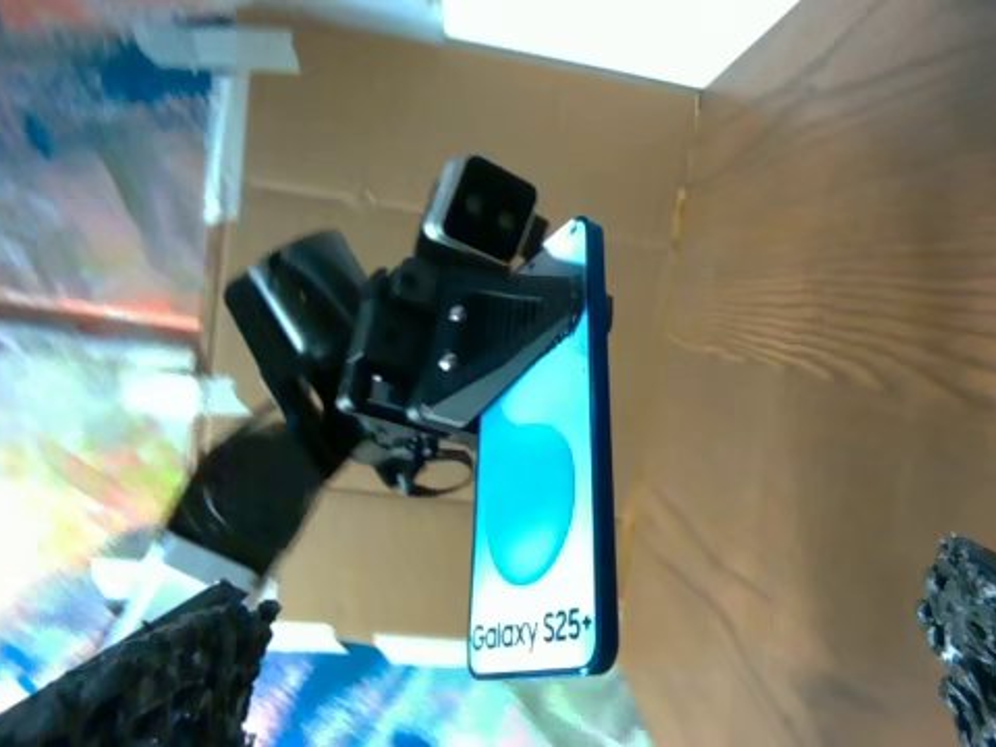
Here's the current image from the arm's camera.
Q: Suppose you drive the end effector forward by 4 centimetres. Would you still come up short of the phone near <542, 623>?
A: yes
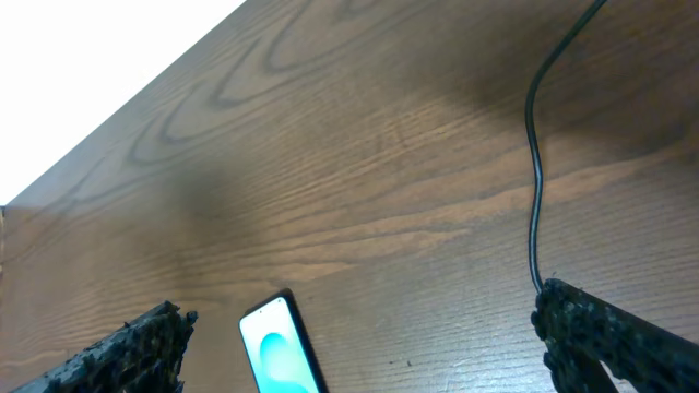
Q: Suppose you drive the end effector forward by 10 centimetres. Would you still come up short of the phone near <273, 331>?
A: yes
